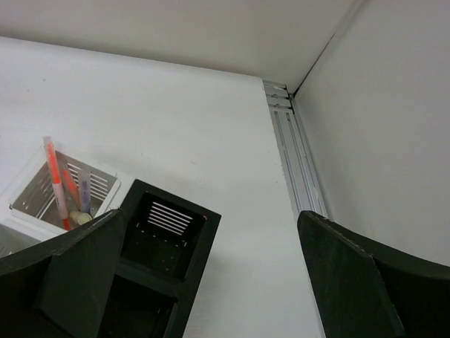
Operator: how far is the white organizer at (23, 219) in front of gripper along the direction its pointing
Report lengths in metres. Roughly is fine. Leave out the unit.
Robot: 0.07
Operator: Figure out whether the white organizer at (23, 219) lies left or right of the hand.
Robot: left
